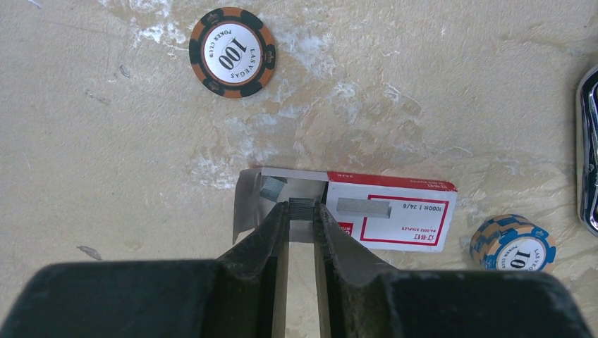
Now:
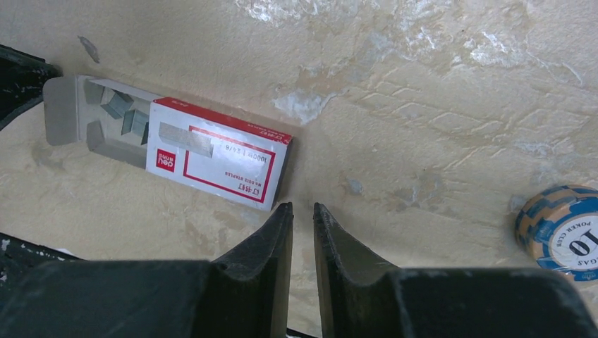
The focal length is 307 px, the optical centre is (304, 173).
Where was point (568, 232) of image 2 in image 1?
[506, 256]
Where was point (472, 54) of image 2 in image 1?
[390, 160]
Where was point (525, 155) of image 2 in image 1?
[456, 210]
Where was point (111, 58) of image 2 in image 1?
[110, 253]
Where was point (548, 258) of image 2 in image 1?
hidden
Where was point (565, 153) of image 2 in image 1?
[482, 199]
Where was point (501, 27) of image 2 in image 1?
[403, 137]
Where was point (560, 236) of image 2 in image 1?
[502, 261]
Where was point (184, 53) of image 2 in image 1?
[171, 230]
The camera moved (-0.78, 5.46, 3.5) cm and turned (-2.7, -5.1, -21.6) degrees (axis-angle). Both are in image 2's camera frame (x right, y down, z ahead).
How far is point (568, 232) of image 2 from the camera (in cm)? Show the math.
Match in image 1: (506, 256)
Lens distortion: small
Without the rotation = (506, 256) rotated by (2.7, 5.1, 21.6) degrees = (498, 322)
Disparity in y = 322 - 232 = 90 px
Pixels from centre = 322 - 173 = 149 px
Depth = (focal length · move down - pixels from centre · move ahead) / disparity = (307 · 5.46 - 149 · 3.5) / 90 = (1676.22 - 521.5) / 90 = 1154.72 / 90 = 12.8 cm
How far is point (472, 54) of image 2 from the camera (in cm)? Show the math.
Match in image 1: (390, 160)
Lens distortion: small
Without the rotation = (390, 160) rotated by (2.7, 5.1, 21.6) degrees = (421, 184)
Disparity in y = 184 - 54 = 130 px
Pixels from centre = 184 - 173 = 11 px
Depth = (focal length · move down - pixels from centre · move ahead) / disparity = (307 · 5.46 - 11 · 3.5) / 130 = (1676.22 - 38.5) / 130 = 1637.72 / 130 = 12.6 cm
